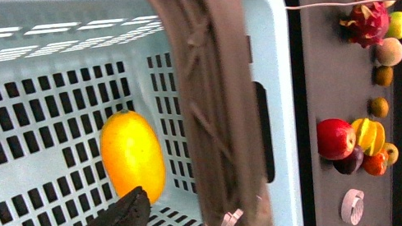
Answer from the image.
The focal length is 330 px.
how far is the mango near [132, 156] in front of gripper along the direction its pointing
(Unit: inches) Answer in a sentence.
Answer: The forward offset of the mango near [132, 156] from the gripper's fingertips along the gripper's pointing direction is 7.7 in.
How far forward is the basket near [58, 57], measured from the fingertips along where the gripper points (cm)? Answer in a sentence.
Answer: Moving straight along its axis, the tool tip reaches the level of the basket near [58, 57] after 23.7 cm.
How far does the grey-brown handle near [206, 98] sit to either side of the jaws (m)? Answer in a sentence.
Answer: The lateral offset of the grey-brown handle near [206, 98] from the gripper fingertips is 0.019 m to the left.
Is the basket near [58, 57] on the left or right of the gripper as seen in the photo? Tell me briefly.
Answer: Measured against the claw, the basket near [58, 57] lies left.
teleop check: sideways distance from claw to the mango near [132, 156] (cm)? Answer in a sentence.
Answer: In the left-right direction, the mango near [132, 156] is displaced from the claw by 12.4 cm to the left.
